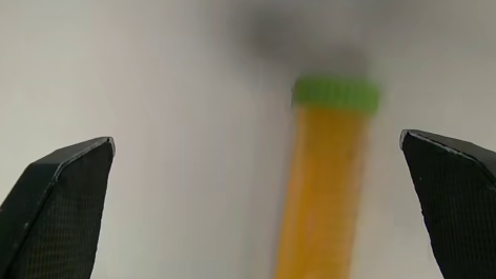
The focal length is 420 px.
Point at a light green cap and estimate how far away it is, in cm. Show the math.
Location: (353, 95)
Edge pixels: (294, 87), (379, 99)
Size in the image = √((379 - 294)² + (99 - 87)²) = 86 px
True size ≈ 3.5 cm
Distance = focal length × true size / size in the image = 420 × 3.5 / 86 = 17.1 cm
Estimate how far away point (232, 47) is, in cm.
19.7
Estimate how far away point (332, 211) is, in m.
0.165
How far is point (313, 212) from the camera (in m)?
0.167
